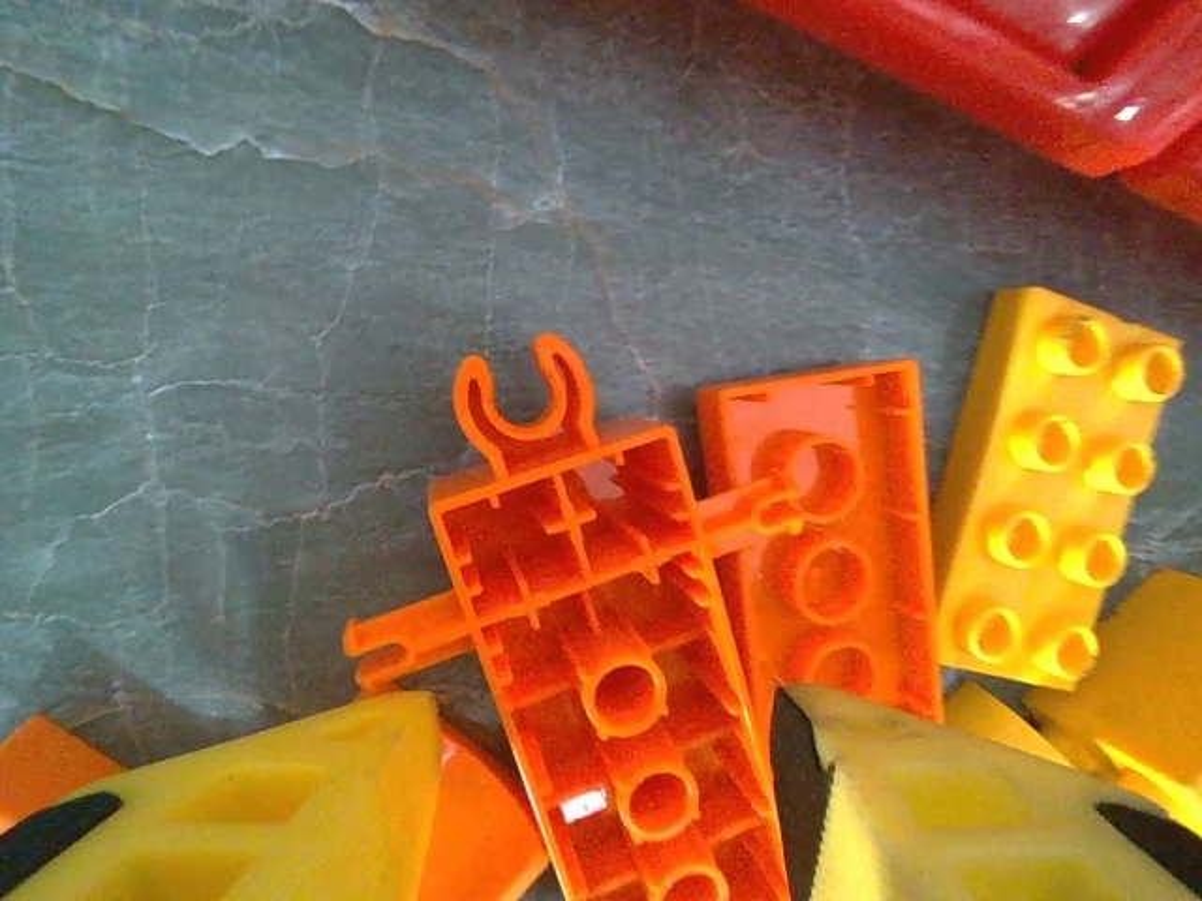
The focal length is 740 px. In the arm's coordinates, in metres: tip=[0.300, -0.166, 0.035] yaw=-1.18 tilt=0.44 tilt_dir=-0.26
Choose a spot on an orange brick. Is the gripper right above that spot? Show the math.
Orange brick: at (601, 622)
Spot straight below the gripper: (601, 725)
Error right in the picture: about 0.001 m
Error up in the picture: about 0.013 m
Picture right, in the arm's axes = (cos(yaw), sin(yaw)) = (cos(-1.18), sin(-1.18)) = (0.381, -0.925)
Picture up, in the arm's axes = (-sin(yaw), cos(yaw)) = (0.925, 0.381)
Move = error right * picture right + error up * picture up = 0.001 * (0.381, -0.925) + 0.013 * (0.925, 0.381) = (0.012, 0.004) m
Goal = tip + move = (0.300, -0.166) + (0.012, 0.004) = (0.312, -0.162) m
Distance to move = sqrt(0.012^2 + 0.004^2) = 0.013 m
Lined up (within 0.02 m)? 0.013 < 0.02, so yes
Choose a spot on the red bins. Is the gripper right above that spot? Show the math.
Red bins: at (996, 77)
Spot straight below the gripper: (601, 725)
Error right in the picture: about 0.046 m
Error up in the picture: about 0.078 m
Picture right, in the arm's axes = (cos(yaw), sin(yaw)) = (cos(-1.18), sin(-1.18)) = (0.381, -0.925)
Picture up, in the arm's axes = (-sin(yaw), cos(yaw)) = (0.925, 0.381)
Move = error right * picture right + error up * picture up = 0.046 * (0.381, -0.925) + 0.078 * (0.925, 0.381) = (0.090, -0.013) m
Goal = tip + move = (0.300, -0.166) + (0.090, -0.013) = (0.390, -0.179) m
Distance to move = sqrt(0.090^2 + (-0.013)^2) = 0.091 m
Lined up (within 0.02 m)? 0.091 >= 0.02, so no
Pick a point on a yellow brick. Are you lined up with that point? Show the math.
Yellow brick: at (1052, 509)
Spot straight below the gripper: (601, 725)
Error right in the picture: about 0.081 m
Error up in the picture: about 0.021 m
Picture right, in the arm's axes = (cos(yaw), sin(yaw)) = (cos(-1.18), sin(-1.18)) = (0.381, -0.925)
Picture up, in the arm's axes = (-sin(yaw), cos(yaw)) = (0.925, 0.381)
Move = error right * picture right + error up * picture up = 0.081 * (0.381, -0.925) + 0.021 * (0.925, 0.381) = (0.050, -0.067) m
Goal = tip + move = (0.300, -0.166) + (0.050, -0.067) = (0.350, -0.233) m
Distance to move = sqrt(0.050^2 + (-0.067)^2) = 0.084 m
Lined up (within 0.02 m)? 0.084 >= 0.02, so no
